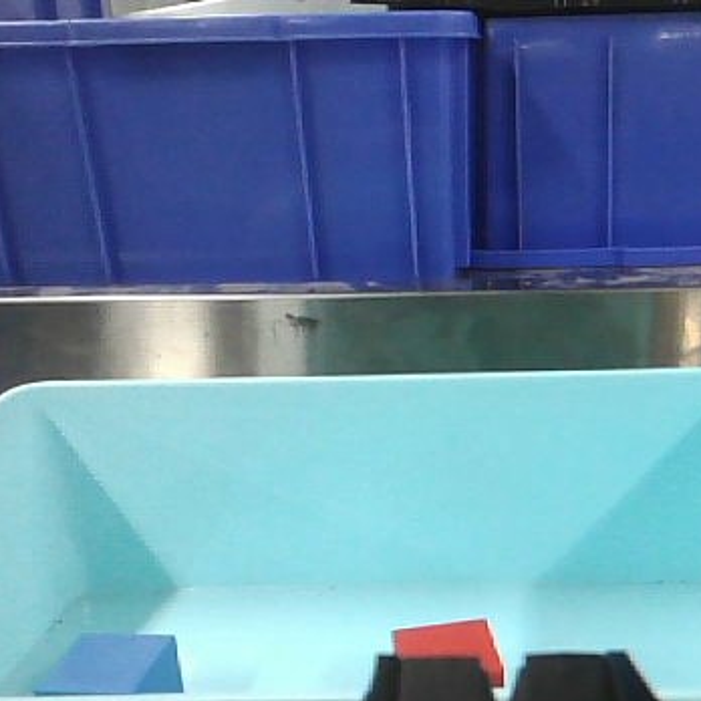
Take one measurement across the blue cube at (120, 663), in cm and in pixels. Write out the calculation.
True span ≈ 3.9 cm
Edge pixels: (59, 663), (178, 663)
Apparent span = 178 − 59 = 119 px
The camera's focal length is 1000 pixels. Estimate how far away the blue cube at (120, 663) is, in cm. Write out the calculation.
Depth = focal length × true span / apparent span = 1000 × 3.9 / 119 = 32.8 cm
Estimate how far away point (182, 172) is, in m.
0.62
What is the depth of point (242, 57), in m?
0.59
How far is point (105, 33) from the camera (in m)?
0.61
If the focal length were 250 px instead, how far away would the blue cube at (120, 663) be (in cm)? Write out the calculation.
Depth = focal length × true span / apparent span = 250 × 3.9 / 119 = 8.2 cm
